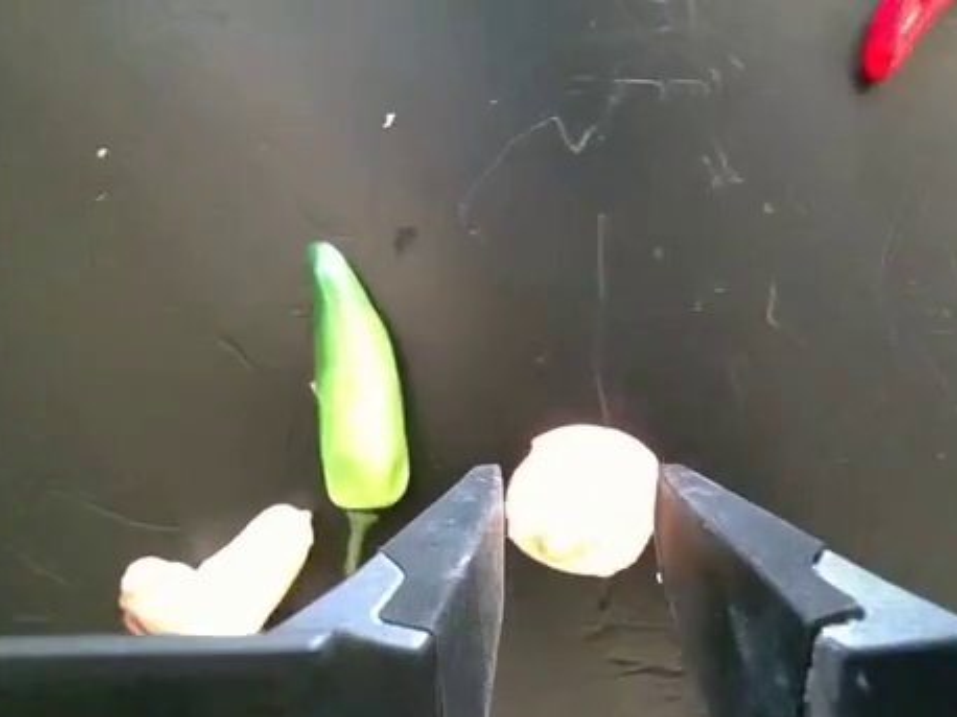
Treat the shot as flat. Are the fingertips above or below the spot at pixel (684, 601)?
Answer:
above
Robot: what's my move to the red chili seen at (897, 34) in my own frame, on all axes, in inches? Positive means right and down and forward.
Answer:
(2.6, -2.9, 2.3)
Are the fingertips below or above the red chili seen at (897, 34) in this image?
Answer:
below
